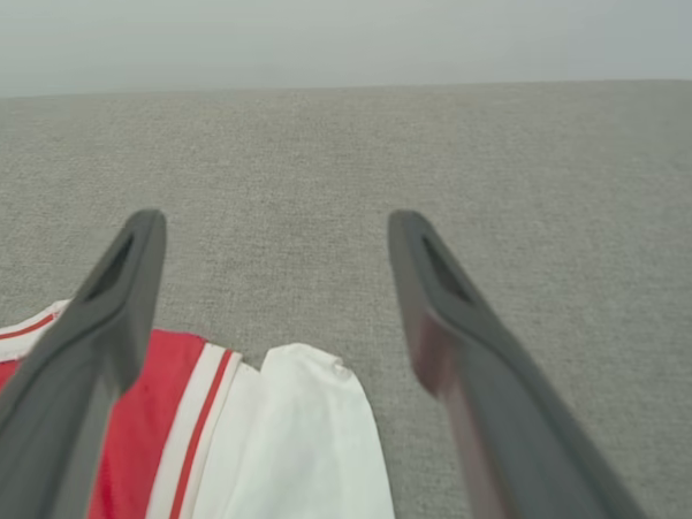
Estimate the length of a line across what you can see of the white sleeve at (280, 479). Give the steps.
Actual size ≈ 7.0 cm
Endpoints: (199, 479), (387, 479)
Apparent size = 387 − 199 = 188 px
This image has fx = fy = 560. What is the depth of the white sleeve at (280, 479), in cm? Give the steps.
Distance = focal length × actual size ÷ apparent size = 560 × 7.0 ÷ 188 = 20.9 cm
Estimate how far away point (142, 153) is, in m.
0.403
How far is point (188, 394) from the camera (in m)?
0.237
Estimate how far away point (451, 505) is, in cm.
20.1
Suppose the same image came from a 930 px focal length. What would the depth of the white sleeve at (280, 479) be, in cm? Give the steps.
Distance = focal length × actual size ÷ apparent size = 930 × 7.0 ÷ 188 = 34.6 cm
